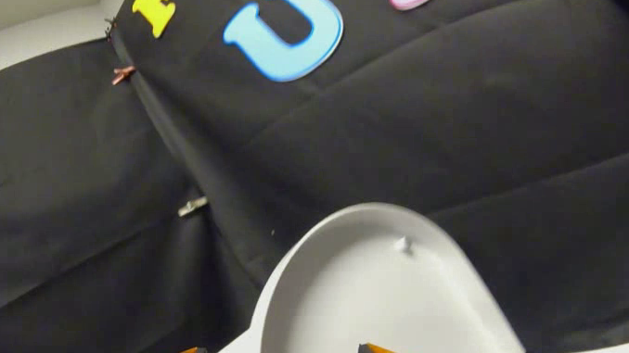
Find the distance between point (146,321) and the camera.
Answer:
27.7 inches.
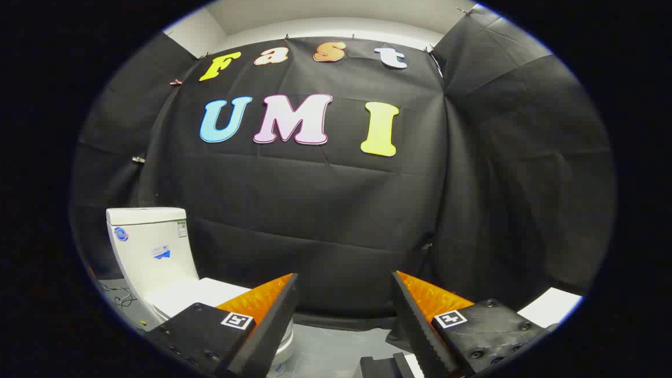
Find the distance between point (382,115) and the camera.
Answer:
36.8 inches.
